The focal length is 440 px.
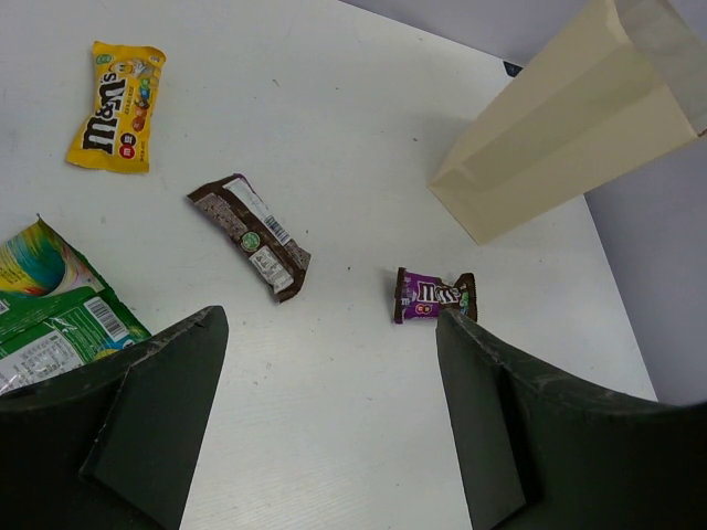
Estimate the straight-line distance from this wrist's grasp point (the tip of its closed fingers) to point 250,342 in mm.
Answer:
268

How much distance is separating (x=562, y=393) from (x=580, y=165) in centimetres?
46.0

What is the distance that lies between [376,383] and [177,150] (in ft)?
1.009

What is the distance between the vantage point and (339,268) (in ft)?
1.553

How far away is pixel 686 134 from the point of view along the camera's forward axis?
38.6 cm

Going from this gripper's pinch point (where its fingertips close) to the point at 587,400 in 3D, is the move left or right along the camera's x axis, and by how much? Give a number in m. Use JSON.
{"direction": "right", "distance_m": 0.045}

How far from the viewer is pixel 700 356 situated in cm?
69.2

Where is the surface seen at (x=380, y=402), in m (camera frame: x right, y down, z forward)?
(0.036, 0.137, 0.447)

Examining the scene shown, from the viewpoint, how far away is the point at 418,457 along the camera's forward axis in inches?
17.63

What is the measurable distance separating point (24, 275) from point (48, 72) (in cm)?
20.3

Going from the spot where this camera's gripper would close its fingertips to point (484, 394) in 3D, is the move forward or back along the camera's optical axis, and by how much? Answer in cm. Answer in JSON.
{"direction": "back", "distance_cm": 5.1}

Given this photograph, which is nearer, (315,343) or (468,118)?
(315,343)

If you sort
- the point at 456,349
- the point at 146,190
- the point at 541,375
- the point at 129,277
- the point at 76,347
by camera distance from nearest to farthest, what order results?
1. the point at 541,375
2. the point at 456,349
3. the point at 76,347
4. the point at 129,277
5. the point at 146,190

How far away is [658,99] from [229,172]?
40.9 cm

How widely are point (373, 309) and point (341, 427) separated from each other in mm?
129

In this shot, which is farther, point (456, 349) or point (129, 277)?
point (129, 277)

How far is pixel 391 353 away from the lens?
0.472 m

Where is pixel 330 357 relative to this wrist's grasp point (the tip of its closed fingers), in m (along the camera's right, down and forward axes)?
(-0.009, 0.071, 0.285)

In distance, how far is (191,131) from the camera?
436 millimetres

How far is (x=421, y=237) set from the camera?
0.550 metres

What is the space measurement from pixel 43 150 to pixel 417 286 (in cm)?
37.6

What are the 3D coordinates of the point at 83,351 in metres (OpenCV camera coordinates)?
(-0.183, 0.058, 0.300)

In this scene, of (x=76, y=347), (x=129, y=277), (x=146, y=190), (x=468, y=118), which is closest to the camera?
(x=76, y=347)

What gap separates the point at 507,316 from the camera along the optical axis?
0.583 metres

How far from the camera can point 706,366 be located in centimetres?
68.8

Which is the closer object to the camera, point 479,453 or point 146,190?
point 479,453

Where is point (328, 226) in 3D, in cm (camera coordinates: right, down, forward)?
(-1.8, -4.7, 48.4)
